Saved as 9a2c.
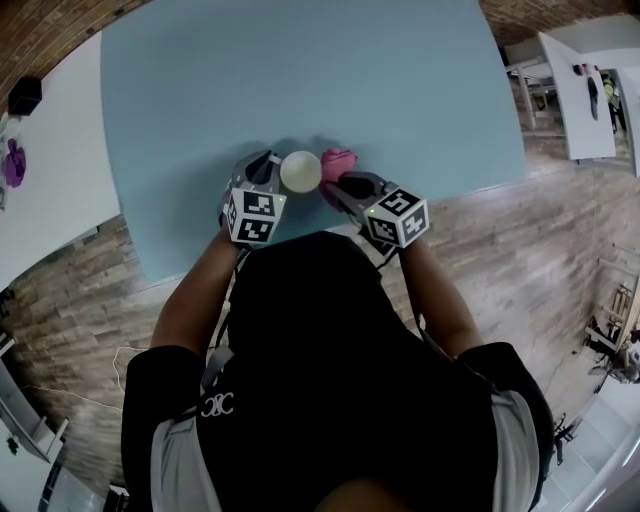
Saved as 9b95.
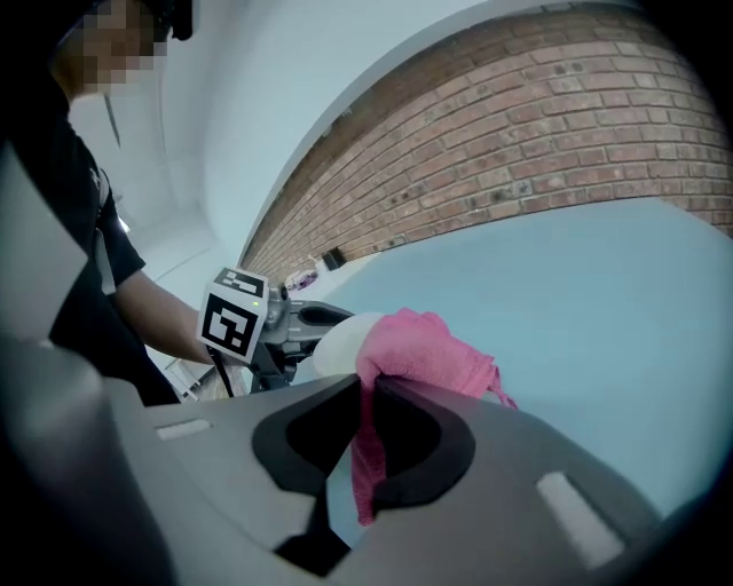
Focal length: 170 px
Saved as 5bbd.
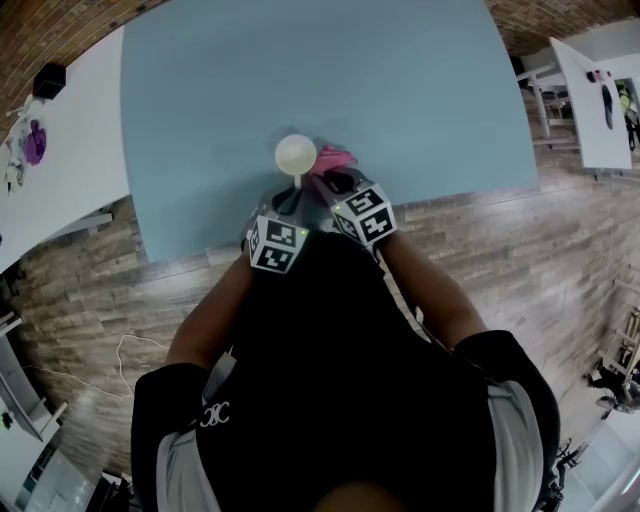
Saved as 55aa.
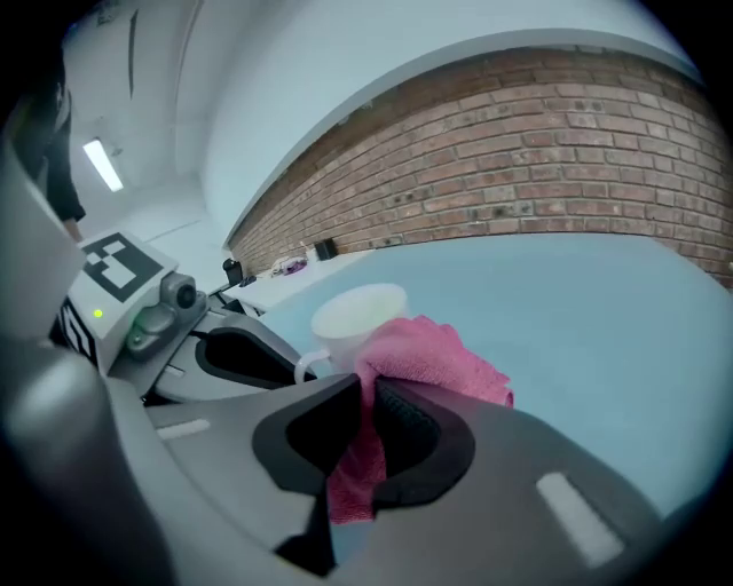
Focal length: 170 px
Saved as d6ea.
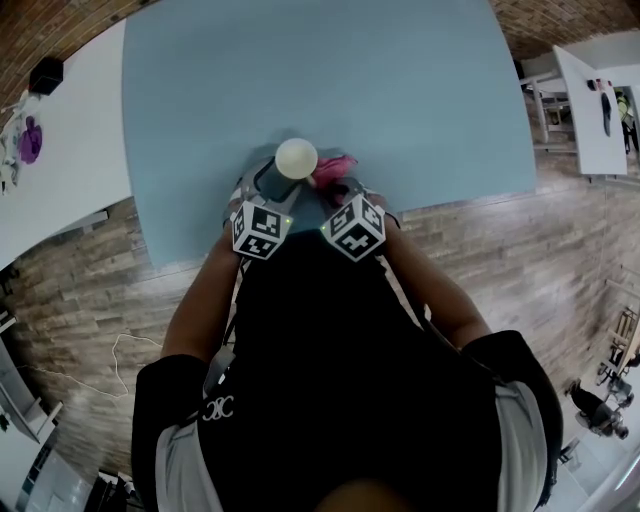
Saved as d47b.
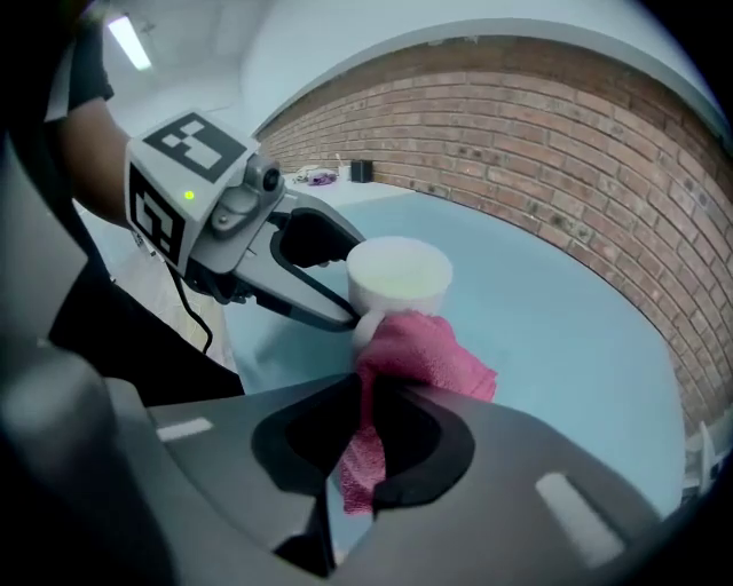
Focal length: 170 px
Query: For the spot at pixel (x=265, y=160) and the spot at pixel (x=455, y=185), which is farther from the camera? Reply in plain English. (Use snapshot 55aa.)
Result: Of the spot at pixel (x=265, y=160) and the spot at pixel (x=455, y=185), the more remote from the camera is the spot at pixel (x=265, y=160).
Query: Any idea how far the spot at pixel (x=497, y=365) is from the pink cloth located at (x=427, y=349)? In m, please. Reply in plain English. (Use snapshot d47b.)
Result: As the crow flies, the spot at pixel (x=497, y=365) to the pink cloth located at (x=427, y=349) is 0.129 m.
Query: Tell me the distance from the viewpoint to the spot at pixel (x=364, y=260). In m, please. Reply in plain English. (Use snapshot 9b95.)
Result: The distance from the camera to the spot at pixel (x=364, y=260) is 0.882 m.
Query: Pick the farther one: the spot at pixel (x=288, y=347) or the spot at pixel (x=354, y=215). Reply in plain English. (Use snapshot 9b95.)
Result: As for the spot at pixel (x=288, y=347) and the spot at pixel (x=354, y=215), the farther away is the spot at pixel (x=354, y=215).
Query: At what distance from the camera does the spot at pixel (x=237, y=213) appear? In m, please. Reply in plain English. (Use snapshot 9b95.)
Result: The estimated depth of the spot at pixel (x=237, y=213) from the camera is 1.466 m.
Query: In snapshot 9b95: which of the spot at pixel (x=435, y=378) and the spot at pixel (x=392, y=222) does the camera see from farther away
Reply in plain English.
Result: Of the spot at pixel (x=435, y=378) and the spot at pixel (x=392, y=222), the one with the larger depth is the spot at pixel (x=392, y=222).
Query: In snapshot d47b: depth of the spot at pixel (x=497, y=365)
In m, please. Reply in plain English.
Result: The depth at the spot at pixel (x=497, y=365) is 0.151 m.
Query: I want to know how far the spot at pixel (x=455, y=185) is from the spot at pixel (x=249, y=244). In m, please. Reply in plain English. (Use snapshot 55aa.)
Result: As the crow flies, the spot at pixel (x=455, y=185) to the spot at pixel (x=249, y=244) is 2.530 m.
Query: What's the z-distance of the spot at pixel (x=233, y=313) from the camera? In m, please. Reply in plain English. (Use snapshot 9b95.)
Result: The camera sees the spot at pixel (x=233, y=313) at a depth of 0.125 m.
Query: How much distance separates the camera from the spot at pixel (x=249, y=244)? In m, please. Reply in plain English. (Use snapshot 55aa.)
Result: The camera is separated from the spot at pixel (x=249, y=244) by 2.071 m.
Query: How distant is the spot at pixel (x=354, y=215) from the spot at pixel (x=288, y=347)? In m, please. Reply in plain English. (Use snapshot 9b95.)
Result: The actual distance between the spot at pixel (x=288, y=347) and the spot at pixel (x=354, y=215) is close to 0.846 m.
